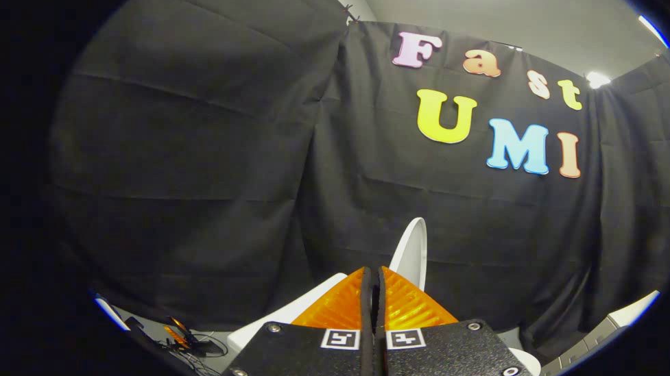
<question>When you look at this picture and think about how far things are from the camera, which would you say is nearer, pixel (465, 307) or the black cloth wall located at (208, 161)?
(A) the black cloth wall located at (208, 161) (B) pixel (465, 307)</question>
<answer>(A) the black cloth wall located at (208, 161)</answer>
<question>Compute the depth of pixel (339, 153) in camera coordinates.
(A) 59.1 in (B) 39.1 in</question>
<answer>(B) 39.1 in</answer>
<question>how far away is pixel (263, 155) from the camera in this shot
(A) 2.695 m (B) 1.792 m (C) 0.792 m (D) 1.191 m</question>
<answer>(C) 0.792 m</answer>
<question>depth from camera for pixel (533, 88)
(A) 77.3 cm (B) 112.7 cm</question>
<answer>(A) 77.3 cm</answer>
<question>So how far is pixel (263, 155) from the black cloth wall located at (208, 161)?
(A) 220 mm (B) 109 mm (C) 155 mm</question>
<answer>(A) 220 mm</answer>
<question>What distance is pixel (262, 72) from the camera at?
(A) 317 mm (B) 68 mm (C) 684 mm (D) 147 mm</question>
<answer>(C) 684 mm</answer>
